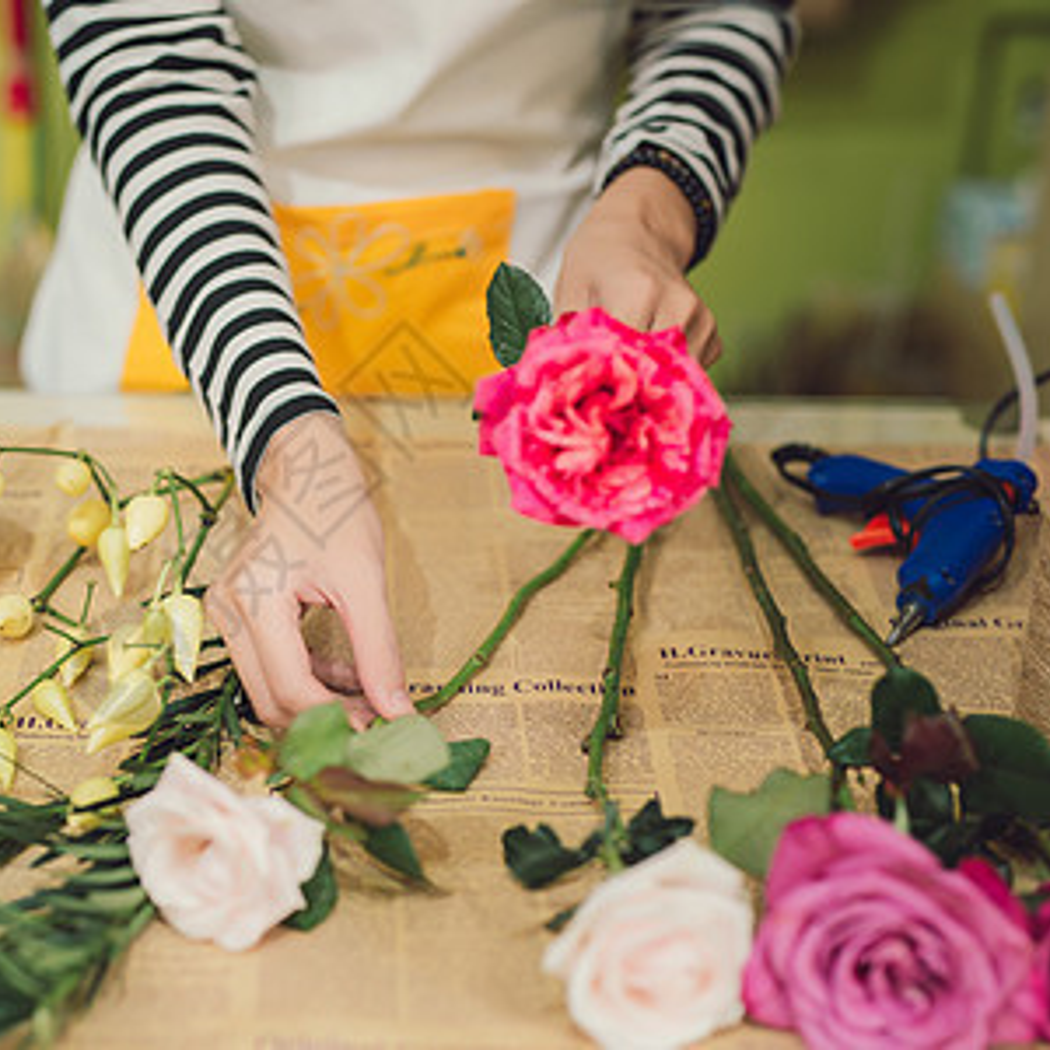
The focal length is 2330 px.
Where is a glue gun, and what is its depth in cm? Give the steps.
Position in the image: (922, 523)
Endpoints: (771, 456), (1009, 554)
Size in the image = sqrt((1009 - 771)^2 + (554 - 456)^2) = 257 px
Actual size ≈ 11.6 cm
Distance = focal length * actual size / size in the image = 2330 * 11.6 / 257 = 105.2 cm
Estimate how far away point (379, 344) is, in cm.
119.8
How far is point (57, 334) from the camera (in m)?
1.318
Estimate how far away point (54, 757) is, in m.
0.956
